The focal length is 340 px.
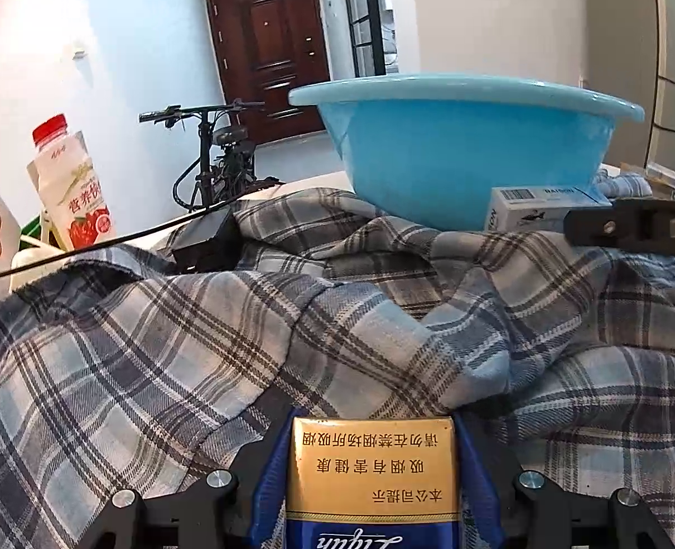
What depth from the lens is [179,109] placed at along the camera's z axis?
103.7 centimetres

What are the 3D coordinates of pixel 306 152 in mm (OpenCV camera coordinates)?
(-326, -1219, 3278)

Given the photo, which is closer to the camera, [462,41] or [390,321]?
[390,321]

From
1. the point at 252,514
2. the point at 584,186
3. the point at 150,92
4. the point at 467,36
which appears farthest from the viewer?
the point at 150,92

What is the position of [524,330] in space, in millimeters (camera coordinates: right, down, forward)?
(85, 24, 138)

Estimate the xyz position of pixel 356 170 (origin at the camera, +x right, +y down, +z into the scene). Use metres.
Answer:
(0.013, -0.080, 0.256)

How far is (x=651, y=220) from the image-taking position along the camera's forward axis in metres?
0.076

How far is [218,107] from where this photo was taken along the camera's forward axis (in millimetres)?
1130

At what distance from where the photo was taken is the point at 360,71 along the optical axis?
258.7 centimetres

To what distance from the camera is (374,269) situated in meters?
0.237

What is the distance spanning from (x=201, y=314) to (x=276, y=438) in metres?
0.103

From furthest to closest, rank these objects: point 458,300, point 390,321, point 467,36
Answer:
point 467,36, point 458,300, point 390,321

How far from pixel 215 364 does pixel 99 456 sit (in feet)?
0.262

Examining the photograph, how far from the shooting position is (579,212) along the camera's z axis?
133mm

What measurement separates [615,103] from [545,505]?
8.05 inches

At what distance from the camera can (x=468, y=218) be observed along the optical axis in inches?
8.89

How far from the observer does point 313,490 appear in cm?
8.6

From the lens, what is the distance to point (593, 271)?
0.138 metres

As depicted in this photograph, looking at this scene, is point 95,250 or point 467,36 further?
point 467,36

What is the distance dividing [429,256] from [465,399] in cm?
10.9

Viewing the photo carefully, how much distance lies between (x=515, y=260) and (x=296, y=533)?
156 millimetres

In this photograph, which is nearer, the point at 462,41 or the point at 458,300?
the point at 458,300

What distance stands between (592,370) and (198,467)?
18.4cm
